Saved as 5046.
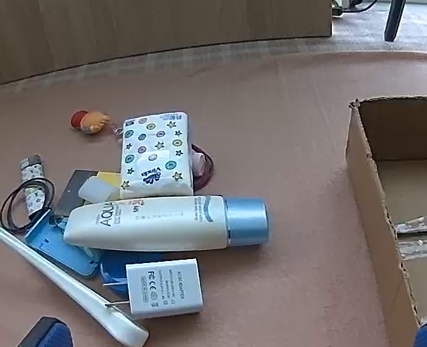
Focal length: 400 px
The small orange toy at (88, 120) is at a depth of 15.9 inches.
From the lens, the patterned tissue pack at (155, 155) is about 12.4 inches away.
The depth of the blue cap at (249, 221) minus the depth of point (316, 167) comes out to -2.4 inches.
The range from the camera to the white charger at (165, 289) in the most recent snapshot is 9.8 inches.
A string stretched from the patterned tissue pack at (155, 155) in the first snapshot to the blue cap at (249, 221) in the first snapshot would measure 3.6 inches.
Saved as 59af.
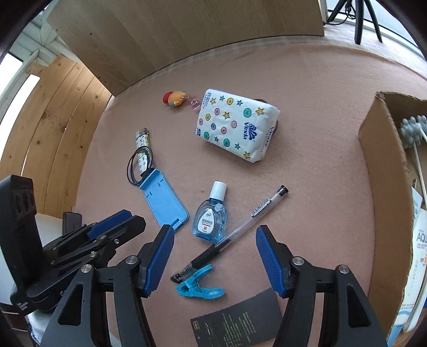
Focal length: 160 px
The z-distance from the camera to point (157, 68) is 11.8 inches.
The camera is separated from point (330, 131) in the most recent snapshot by 5.2 inches.
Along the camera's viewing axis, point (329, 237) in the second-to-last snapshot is 11.4 inches out.
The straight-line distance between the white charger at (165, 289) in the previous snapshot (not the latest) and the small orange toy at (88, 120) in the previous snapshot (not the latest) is 8.8 inches.
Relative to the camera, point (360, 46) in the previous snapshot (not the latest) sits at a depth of 19.1 inches.
